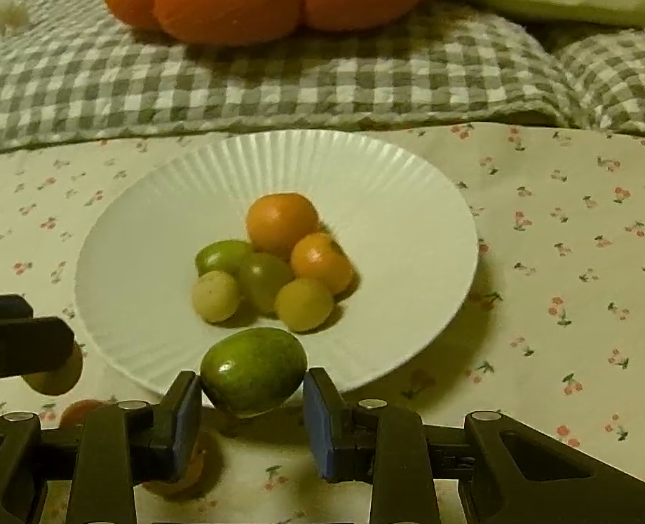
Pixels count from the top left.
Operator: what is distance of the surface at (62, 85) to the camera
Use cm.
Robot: Approximately 43.4 centimetres.
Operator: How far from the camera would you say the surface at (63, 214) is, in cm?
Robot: Approximately 35.9 centimetres.
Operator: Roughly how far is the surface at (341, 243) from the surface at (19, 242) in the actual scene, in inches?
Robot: Approximately 9.4 inches.
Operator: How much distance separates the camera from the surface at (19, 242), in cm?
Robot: Approximately 34.3 centimetres.
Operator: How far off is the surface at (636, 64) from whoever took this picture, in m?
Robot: Approximately 0.399 metres.
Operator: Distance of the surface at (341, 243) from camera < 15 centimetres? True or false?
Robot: False.
